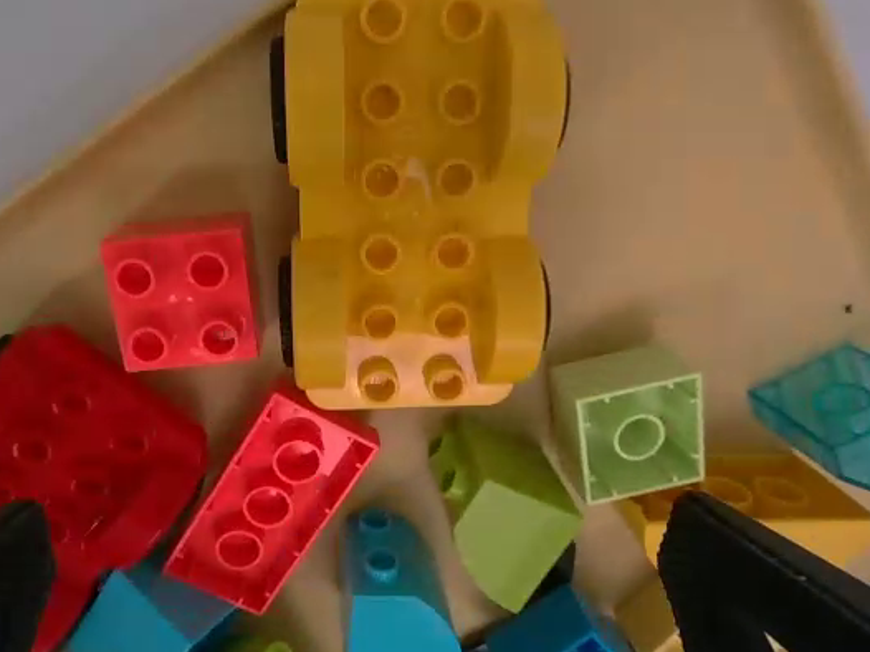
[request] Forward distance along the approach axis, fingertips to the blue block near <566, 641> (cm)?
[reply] roughly 5.1 centimetres
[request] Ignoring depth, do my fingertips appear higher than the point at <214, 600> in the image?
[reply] yes
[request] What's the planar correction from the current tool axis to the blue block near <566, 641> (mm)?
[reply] right by 60 millimetres / down by 97 millimetres
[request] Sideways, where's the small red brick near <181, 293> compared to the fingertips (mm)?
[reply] left by 42 millimetres
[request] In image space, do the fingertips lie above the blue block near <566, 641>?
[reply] yes
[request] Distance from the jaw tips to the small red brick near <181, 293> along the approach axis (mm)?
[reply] roughly 68 millimetres
